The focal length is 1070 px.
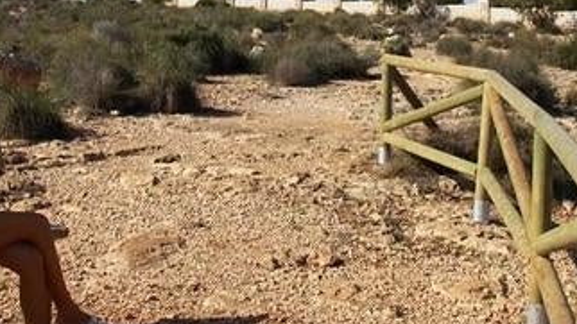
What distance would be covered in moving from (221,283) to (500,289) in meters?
1.61

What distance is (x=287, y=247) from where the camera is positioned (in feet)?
22.8

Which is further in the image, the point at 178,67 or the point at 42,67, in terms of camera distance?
the point at 42,67

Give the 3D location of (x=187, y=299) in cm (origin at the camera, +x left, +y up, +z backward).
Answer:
(56, -76, -593)

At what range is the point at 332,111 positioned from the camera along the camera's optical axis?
14559 millimetres

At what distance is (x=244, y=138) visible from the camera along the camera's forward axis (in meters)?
11.4

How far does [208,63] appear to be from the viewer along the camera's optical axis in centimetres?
1942

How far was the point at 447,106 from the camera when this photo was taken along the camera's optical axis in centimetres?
820

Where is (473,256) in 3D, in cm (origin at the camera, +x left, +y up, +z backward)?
(-118, -60, -695)

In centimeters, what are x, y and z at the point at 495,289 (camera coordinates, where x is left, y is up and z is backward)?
(-119, -73, -629)

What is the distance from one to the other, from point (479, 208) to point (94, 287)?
2957mm

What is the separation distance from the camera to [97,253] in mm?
6838

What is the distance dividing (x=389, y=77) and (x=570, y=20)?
4316 cm

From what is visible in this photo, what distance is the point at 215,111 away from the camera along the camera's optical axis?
46.6 ft

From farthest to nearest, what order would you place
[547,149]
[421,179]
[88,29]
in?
[88,29], [421,179], [547,149]

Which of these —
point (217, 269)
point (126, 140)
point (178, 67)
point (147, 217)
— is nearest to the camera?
point (217, 269)

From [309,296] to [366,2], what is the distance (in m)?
62.0

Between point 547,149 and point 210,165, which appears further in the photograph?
point 210,165

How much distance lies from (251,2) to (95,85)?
61.6 metres

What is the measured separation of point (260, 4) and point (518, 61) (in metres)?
55.2

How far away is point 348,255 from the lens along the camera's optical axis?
685cm

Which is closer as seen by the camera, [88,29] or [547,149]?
[547,149]

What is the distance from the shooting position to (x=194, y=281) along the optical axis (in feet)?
20.5
